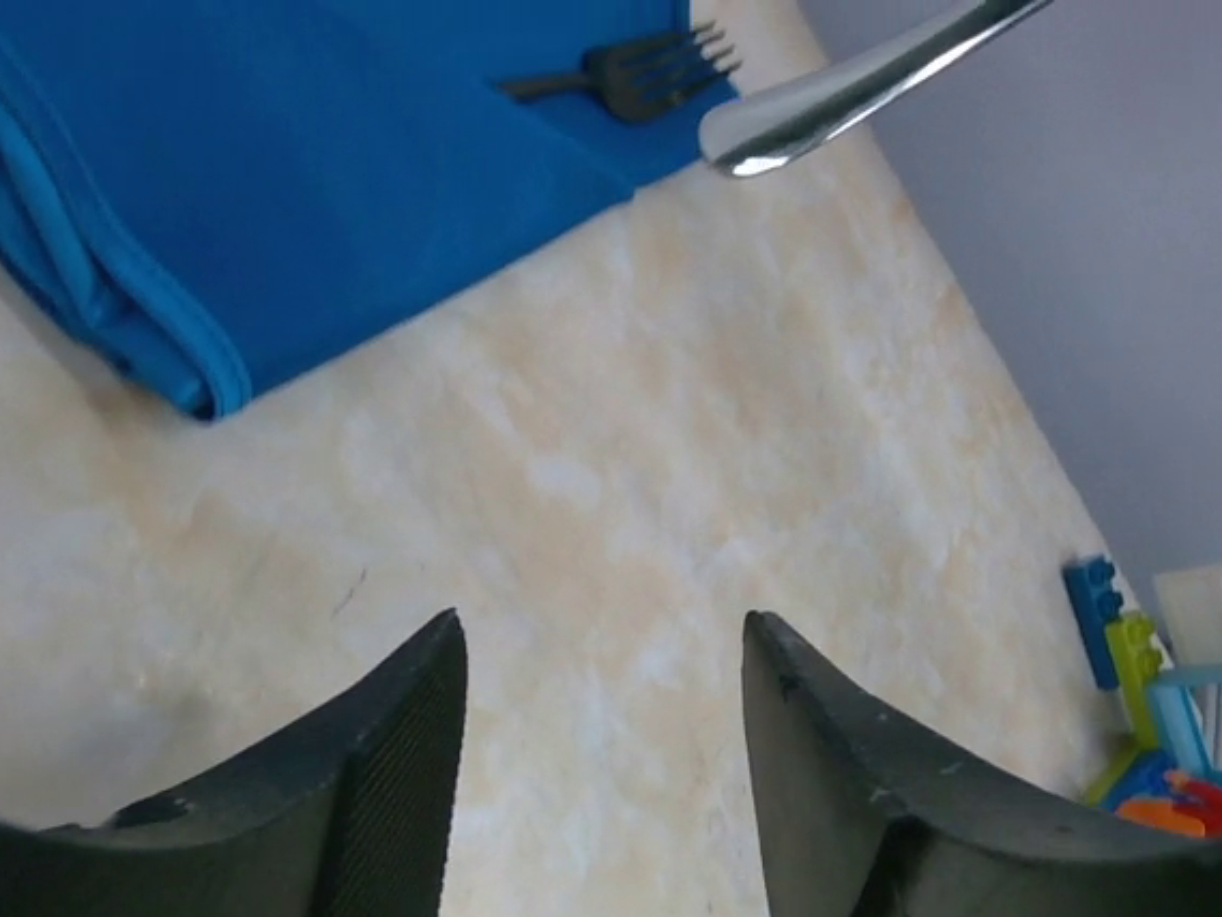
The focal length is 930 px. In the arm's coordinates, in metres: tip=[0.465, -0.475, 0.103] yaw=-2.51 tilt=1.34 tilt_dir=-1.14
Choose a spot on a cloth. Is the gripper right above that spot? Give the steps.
Cloth: at (245, 172)
Going straight down, the gripper lands at: (380, 706)
Offset right in the picture ≈ -0.056 m
Offset up in the picture ≈ 0.097 m
Picture right, in the arm's axes = (cos(yaw), sin(yaw)) = (cos(-2.51), sin(-2.51)) = (-0.807, -0.590)
Picture up, in the arm's axes = (-sin(yaw), cos(yaw)) = (0.590, -0.807)
Move = offset right × picture right + offset up × picture up = -0.056 × (-0.807, -0.590) + 0.097 × (0.590, -0.807) = (0.102, -0.045) m
New position = tip + move = (0.465, -0.475) + (0.102, -0.045) = (0.567, -0.520) m
Length of the move = √(0.102² + (-0.045)²) = 0.111 m
Lined up (within 0.02 m)? 0.111 ≥ 0.02, so no
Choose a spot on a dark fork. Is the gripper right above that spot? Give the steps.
Dark fork: at (645, 74)
Going straight down, the gripper lands at: (380, 706)
Offset right in the picture ≈ 0.060 m
Offset up in the picture ≈ 0.210 m
Picture right, in the arm's axes = (cos(yaw), sin(yaw)) = (cos(-2.51), sin(-2.51)) = (-0.807, -0.590)
Picture up, in the arm's axes = (-sin(yaw), cos(yaw)) = (0.590, -0.807)
Move = offset right × picture right + offset up × picture up = 0.060 × (-0.807, -0.590) + 0.210 × (0.590, -0.807) = (0.075, -0.205) m
New position = tip + move = (0.465, -0.475) + (0.075, -0.205) = (0.540, -0.680) m
Length of the move = √(0.075² + (-0.205)²) = 0.218 m
Lined up (within 0.02 m)? 0.218 ≥ 0.02, so no
